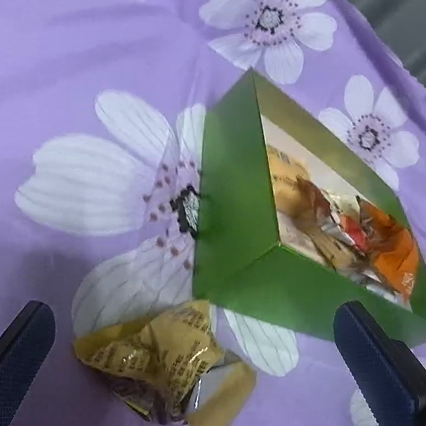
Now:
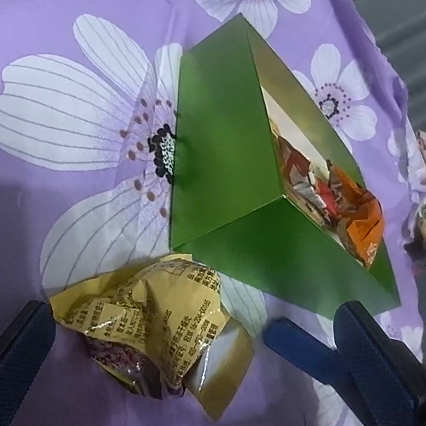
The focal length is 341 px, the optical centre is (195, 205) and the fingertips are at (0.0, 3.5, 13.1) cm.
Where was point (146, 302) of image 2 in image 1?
[152, 344]
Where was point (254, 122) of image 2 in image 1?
[258, 177]
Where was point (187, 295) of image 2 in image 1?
[181, 337]
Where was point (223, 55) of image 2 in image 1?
[237, 110]
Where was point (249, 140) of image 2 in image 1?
[257, 190]
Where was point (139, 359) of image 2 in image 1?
[150, 392]
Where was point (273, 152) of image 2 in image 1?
[274, 200]
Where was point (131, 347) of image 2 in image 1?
[143, 381]
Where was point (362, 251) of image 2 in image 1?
[397, 282]
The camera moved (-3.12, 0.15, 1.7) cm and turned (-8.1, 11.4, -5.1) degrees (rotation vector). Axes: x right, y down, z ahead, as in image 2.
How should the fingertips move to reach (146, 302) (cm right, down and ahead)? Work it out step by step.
Same point in image 1: (152, 344)
Lens distortion: noticeable, but triangulation still works here
Corrected for the turn = (152, 344) rotated by (8.1, -11.4, 5.1) degrees = (74, 288)
Shift in x = 74 − 146 = -72 px
Pixels from centre = 74 − 195 = -121 px
Depth = (focal length × move right − pixels from centre × move ahead) ÷ shift = (341 × (-3.12) − (-121) × 1.7) ÷ (-72) = (-1063.92 − (-205.7)) ÷ (-72) = -858.22 ÷ (-72) = 11.9 cm
Right of the camera = (x − centre x) × depth ÷ focal length = (146 − 195) × 11.9 ÷ 341 = -1.7 cm
Down from the camera = (y − centre y) × depth ÷ focal length = (302 − 205) × 11.9 ÷ 341 = 3.4 cm
From the fingertips = (right, down, depth) − fingertips = (-1.7, 3.4, 11.9) − (0.0, 3.5, 13.1) = (-1.7, -0.1, -1.2) cm
If I closed now, would that point be between the fingertips? yes
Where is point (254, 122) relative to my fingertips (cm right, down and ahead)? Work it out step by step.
Same point in image 1: (258, 177)
Lens distortion: small
Corrected for the turn = (258, 177) rotated by (8.1, -11.4, 5.1) degrees = (194, 131)
Shift in x = 194 − 254 = -60 px
Pixels from centre = 194 − 195 = -1 px
Depth = (focal length × move right − pixels from centre × move ahead) ÷ shift = (341 × (-3.12) − (-1) × 1.7) ÷ (-60) = (-1063.92 − (-1.7)) ÷ (-60) = -1062.22 ÷ (-60) = 17.7 cm
Right of the camera = (x − centre x) × depth ÷ focal length = (254 − 195) × 17.7 ÷ 341 = 3.1 cm
Down from the camera = (y − centre y) × depth ÷ focal length = (122 − 205) × 17.7 ÷ 341 = -4.3 cm
From the fingertips = (right, down, depth) − fingertips = (3.1, -4.3, 17.7) − (0.0, 3.5, 13.1) = (3.1, -7.8, 4.6) cm
If I closed now, would that point be between the fingertips? no
